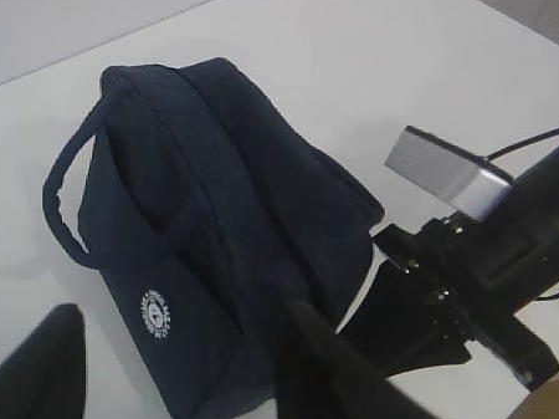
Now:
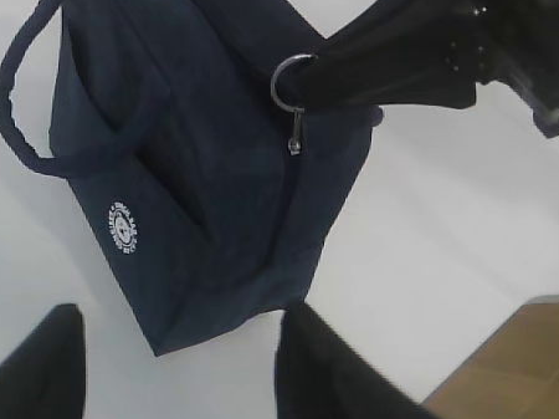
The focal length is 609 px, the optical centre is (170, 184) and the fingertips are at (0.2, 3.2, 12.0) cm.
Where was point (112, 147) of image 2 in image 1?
[154, 245]
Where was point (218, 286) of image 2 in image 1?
[245, 378]
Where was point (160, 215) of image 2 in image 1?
[196, 308]
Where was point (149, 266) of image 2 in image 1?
[180, 352]
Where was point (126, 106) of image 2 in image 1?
[168, 211]
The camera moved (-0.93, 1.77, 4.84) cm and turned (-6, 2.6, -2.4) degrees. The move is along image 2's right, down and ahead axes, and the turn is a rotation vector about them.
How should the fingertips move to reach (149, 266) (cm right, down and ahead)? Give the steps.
In image 1: (180, 352)
Lens distortion: small, but the point shifts too little to triangulate reliably
Depth by eye ~ 37.2 cm
Right of the camera = (x - centre x) * depth / focal length = (149 - 170) * 37.2 / 609 = -1.3 cm
Down from the camera = (y - centre y) * depth / focal length = (266 - 184) * 37.2 / 609 = 5.0 cm
From the fingertips = (right, down, depth) - fingertips = (-1.3, 5.0, 37.2) - (0.2, 3.2, 12.0) = (-1.5, 1.8, 25.2) cm
If I closed now, would that point be between the fingertips? no
